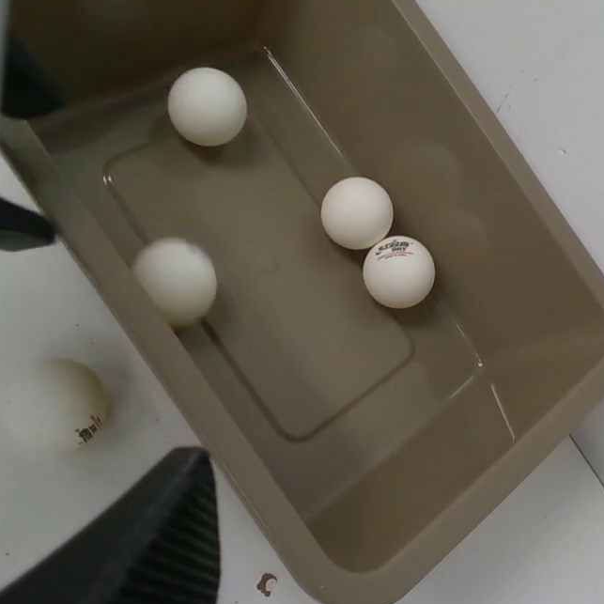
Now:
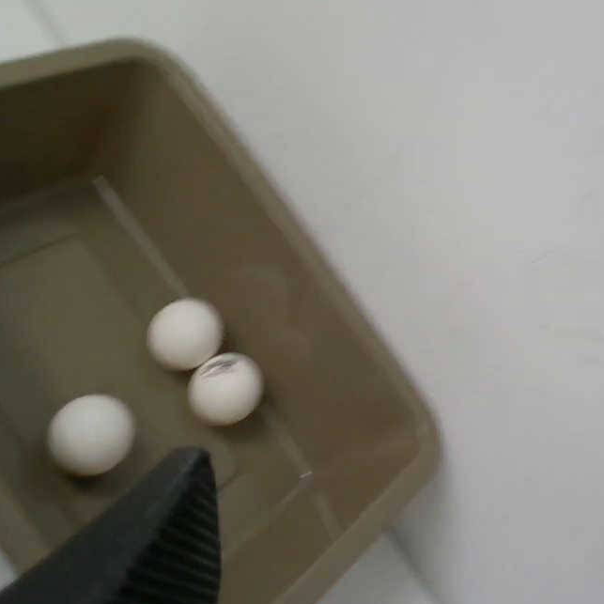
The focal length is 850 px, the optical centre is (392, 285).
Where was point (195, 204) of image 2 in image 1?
[368, 73]
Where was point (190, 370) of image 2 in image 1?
[363, 250]
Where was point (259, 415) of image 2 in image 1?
[431, 301]
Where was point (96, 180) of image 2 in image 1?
[260, 50]
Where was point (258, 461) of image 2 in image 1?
[428, 348]
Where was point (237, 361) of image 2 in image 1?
[409, 244]
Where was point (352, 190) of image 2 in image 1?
[544, 54]
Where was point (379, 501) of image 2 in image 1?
[564, 396]
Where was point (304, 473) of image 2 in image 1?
[474, 363]
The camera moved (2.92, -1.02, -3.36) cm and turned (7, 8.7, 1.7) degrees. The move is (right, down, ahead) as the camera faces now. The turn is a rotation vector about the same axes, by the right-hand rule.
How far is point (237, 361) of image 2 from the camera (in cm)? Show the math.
Match in image 1: (409, 244)
Lens distortion: small
Without the rotation = (409, 244) rotated by (-7, -8.7, -1.7) degrees = (279, 350)
Parallax in x = 279 - 237 = 42 px
Pixels from centre = 279 - 392 = -113 px
Depth = (focal length * move right - pixels from centre * move ahead) / parallax = (850 * 2.92 - (-113) * (-3.36)) / 42 = (2482 - 379.68) / 42 = 2102.32 / 42 = 50.1 cm
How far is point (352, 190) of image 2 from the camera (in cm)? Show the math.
Match in image 1: (544, 54)
Lens distortion: small
Without the rotation = (544, 54) rotated by (-7, -8.7, -1.7) degrees = (406, 163)
Parallax in x = 406 - 352 = 54 px
Pixels from centre = 406 - 392 = 14 px
Depth = (focal length * move right - pixels from centre * move ahead) / parallax = (850 * 2.92 - 14 * (-3.36)) / 54 = (2482 - (-47.04)) / 54 = 2529.04 / 54 = 46.8 cm
